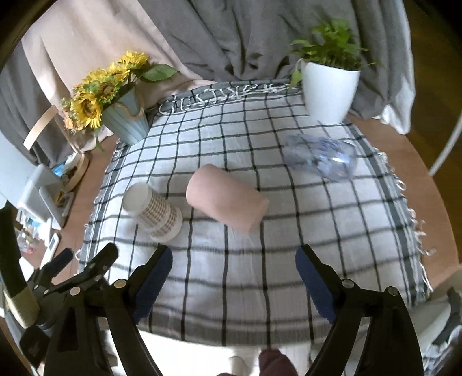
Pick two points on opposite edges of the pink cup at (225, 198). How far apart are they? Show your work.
Actual size ~ 6.2 cm
Endpoints: (215, 219), (236, 180)
Size in pixels = sqrt((236 - 215)**2 + (219 - 180)**2) = 44 px
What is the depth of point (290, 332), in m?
0.17
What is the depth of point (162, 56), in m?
0.37
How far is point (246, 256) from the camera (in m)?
0.24
